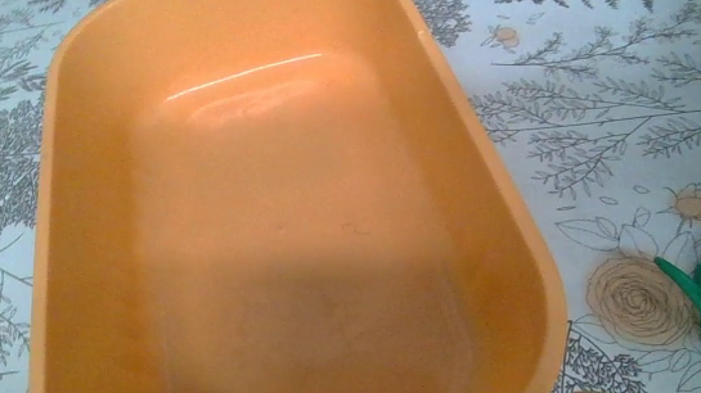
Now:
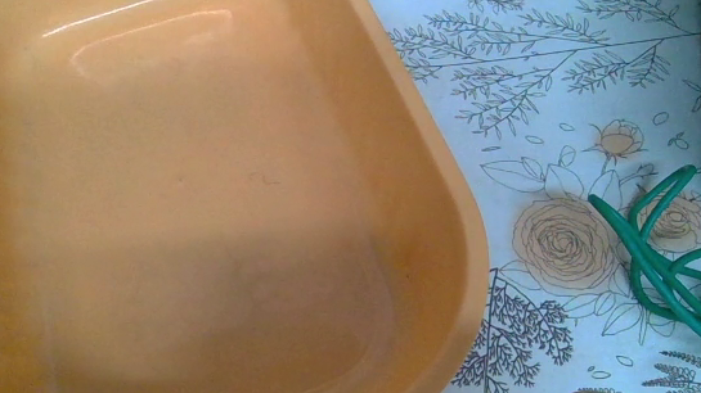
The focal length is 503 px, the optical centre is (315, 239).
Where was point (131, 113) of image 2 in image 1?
[239, 167]
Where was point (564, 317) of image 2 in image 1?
[638, 371]
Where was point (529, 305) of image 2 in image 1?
[603, 357]
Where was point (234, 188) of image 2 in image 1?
[328, 236]
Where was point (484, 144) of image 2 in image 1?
[559, 203]
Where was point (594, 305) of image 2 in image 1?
[669, 361]
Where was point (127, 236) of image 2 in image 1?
[234, 276]
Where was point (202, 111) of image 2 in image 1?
[300, 167]
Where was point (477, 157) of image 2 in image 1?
[553, 215]
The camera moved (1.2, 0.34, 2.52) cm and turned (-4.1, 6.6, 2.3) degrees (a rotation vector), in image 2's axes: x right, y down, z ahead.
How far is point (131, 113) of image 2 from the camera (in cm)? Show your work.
Match in image 1: (239, 167)
Lens distortion: small
Without the rotation = (239, 167) rotated by (4.1, -6.6, -2.3) degrees = (173, 132)
Shift in x = 173 - 131 = 42 px
Pixels from centre = 173 - 315 = -142 px
Depth = (focal length × move right - pixels from centre × move ahead) / shift = (503 × 1.2 - (-142) × 2.52) / 42 = (603.6 - (-357.84)) / 42 = 961.44 / 42 = 22.9 cm
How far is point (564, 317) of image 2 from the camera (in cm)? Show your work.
Match in image 1: (638, 371)
Lens distortion: small
Without the rotation = (638, 371) rotated by (4.1, -6.6, -2.3) degrees = (561, 315)
Shift in x = 561 - 564 = -3 px, too small to triangulate
Depth ≈ 17.8 cm
